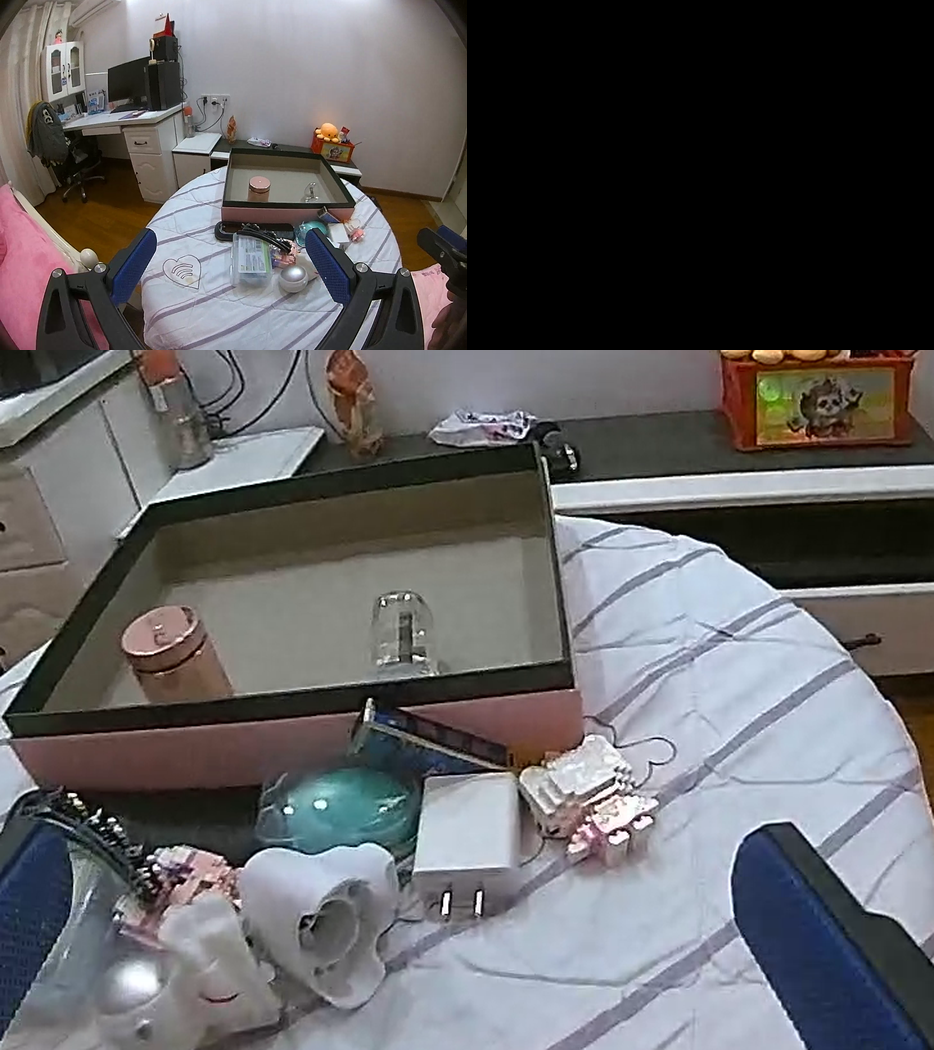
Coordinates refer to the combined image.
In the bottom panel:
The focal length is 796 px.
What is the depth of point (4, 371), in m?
1.300
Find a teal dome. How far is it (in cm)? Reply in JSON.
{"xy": [345, 806], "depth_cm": 32.0}
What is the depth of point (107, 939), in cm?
29.3
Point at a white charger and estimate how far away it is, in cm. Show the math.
Location: (467, 836)
Edges: (417, 845), (522, 845)
Size in the image = 522 - 417 = 105 px
Real size ~ 4.1 cm
Distance from the camera = focal length * real size / size in the image = 796 * 4.1 / 105 = 31.1 cm
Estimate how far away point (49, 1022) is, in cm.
27.3
